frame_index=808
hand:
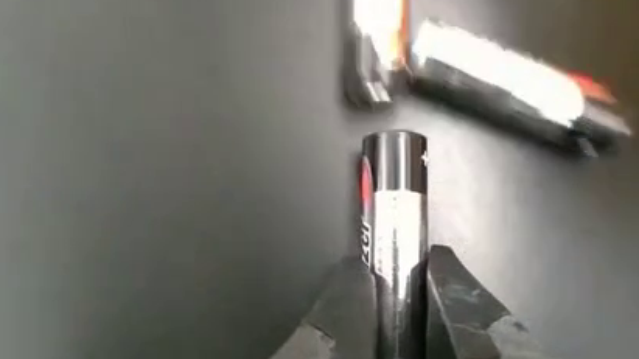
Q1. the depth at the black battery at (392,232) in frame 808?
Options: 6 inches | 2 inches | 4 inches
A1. 4 inches

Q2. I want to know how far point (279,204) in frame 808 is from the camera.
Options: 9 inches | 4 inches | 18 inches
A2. 4 inches

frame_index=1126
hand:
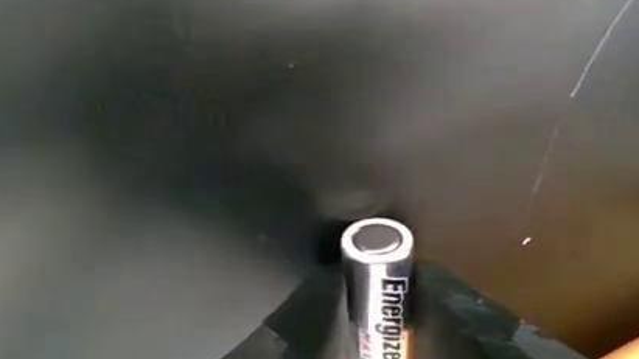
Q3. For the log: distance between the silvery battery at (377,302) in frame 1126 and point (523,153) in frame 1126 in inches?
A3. 2 inches

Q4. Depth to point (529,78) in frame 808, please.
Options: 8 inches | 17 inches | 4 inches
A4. 4 inches

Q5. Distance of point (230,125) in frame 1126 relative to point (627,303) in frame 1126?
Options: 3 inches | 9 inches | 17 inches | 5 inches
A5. 5 inches

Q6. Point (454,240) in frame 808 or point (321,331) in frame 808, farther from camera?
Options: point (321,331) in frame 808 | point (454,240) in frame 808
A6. point (454,240) in frame 808

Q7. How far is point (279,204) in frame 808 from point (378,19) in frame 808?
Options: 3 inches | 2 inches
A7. 2 inches

